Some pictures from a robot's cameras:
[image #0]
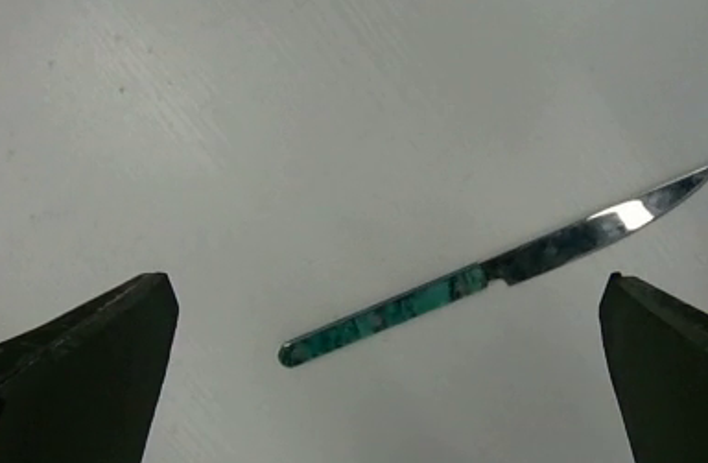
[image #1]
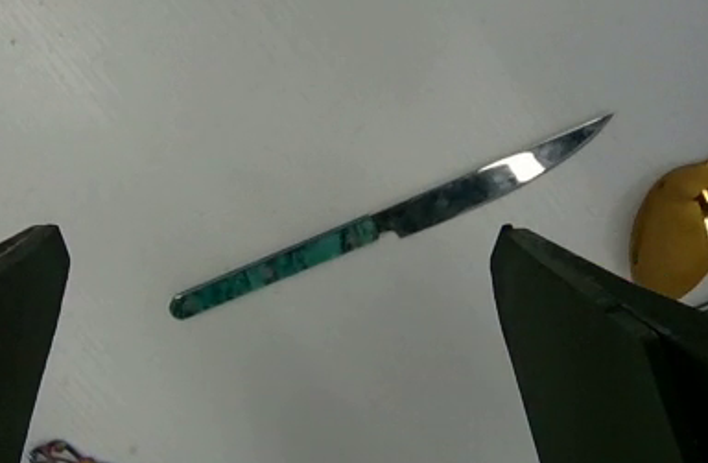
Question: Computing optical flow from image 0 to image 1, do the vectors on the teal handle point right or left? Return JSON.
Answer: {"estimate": "left"}

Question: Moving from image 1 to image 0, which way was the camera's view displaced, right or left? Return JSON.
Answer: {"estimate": "left"}

